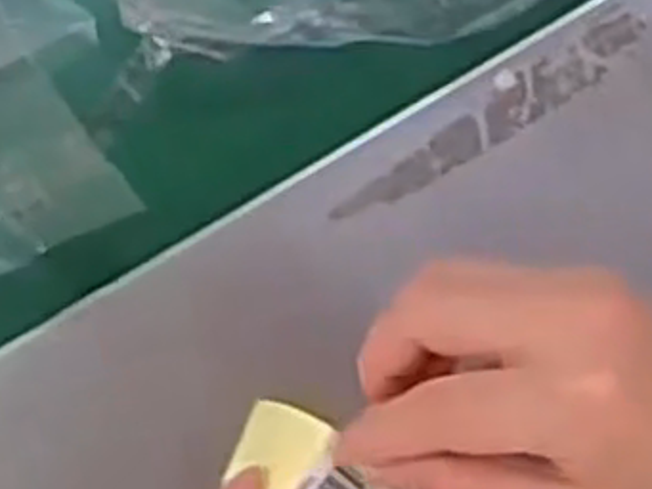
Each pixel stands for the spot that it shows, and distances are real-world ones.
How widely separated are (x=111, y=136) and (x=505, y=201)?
0.482 ft

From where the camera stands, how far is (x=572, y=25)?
0.459 meters

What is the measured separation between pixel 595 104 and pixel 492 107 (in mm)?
35

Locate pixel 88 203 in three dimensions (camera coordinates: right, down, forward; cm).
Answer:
(-7.9, -1.4, 43.9)

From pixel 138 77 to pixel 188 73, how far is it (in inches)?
0.80

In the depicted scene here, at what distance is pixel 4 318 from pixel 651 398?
24.1 cm

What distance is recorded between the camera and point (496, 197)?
456mm

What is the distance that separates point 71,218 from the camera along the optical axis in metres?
0.441

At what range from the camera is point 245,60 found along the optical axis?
493 mm

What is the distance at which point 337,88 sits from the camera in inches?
19.45

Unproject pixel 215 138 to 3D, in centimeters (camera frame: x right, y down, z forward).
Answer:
(-4.1, -3.9, 48.7)

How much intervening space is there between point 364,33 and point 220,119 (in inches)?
2.41

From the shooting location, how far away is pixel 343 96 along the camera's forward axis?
1.618 ft

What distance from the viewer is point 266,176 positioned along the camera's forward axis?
1.587 ft

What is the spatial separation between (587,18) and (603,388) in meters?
0.172

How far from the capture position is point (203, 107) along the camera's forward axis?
1.608 feet

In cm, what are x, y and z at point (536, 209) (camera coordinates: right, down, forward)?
(7.2, -1.2, 45.5)

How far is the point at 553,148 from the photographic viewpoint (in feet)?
1.498
